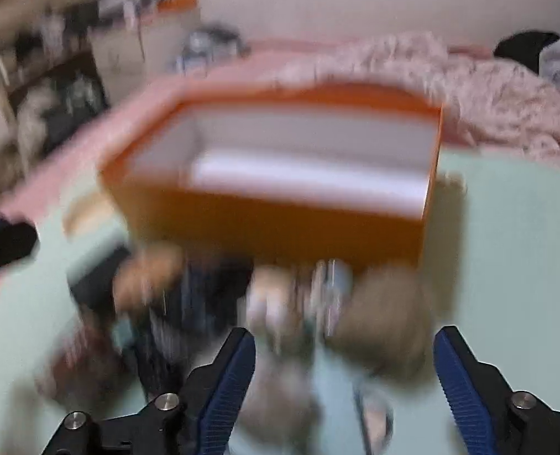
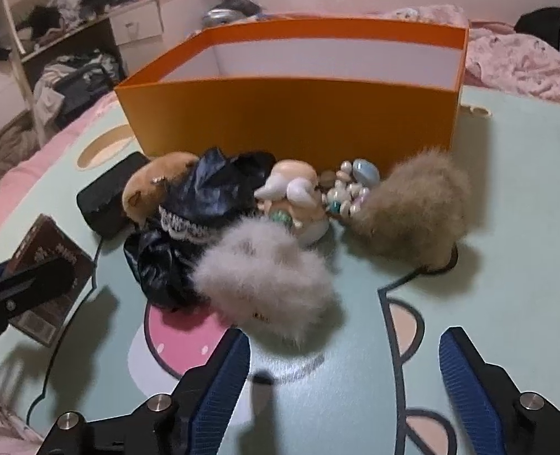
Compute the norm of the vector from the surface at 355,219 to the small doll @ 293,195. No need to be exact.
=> ~3 centimetres.
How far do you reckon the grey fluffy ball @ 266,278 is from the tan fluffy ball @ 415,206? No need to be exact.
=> ~6 centimetres.
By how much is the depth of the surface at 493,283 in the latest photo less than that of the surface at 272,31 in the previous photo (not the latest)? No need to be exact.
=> 126 centimetres.
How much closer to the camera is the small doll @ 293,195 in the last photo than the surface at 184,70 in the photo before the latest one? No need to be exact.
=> 121 centimetres.
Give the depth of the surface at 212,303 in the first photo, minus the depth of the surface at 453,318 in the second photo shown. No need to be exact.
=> 3 centimetres.
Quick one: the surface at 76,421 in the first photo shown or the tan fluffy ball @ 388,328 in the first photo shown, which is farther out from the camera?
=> The tan fluffy ball @ 388,328 in the first photo shown.
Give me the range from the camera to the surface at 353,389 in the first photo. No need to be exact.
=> ~16 centimetres.
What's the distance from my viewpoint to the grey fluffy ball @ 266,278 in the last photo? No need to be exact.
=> ~12 centimetres.
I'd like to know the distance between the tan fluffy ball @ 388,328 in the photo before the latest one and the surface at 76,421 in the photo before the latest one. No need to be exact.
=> ~12 centimetres.
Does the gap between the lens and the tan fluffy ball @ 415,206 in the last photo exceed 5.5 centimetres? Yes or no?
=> Yes.
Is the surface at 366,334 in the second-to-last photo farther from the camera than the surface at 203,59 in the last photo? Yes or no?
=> No.
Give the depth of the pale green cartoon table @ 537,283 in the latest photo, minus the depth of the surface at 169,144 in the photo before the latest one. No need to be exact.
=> -18 centimetres.
